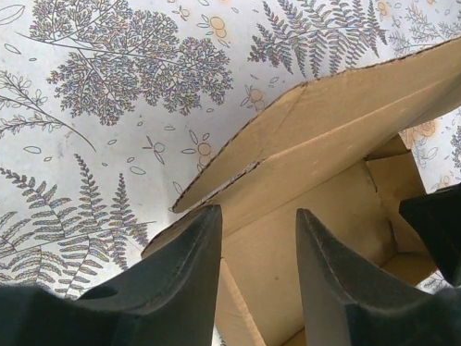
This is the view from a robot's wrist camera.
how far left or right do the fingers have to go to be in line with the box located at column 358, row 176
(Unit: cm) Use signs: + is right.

8.0

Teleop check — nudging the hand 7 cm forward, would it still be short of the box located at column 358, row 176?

Yes

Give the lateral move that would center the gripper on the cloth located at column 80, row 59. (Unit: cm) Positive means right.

-11.3

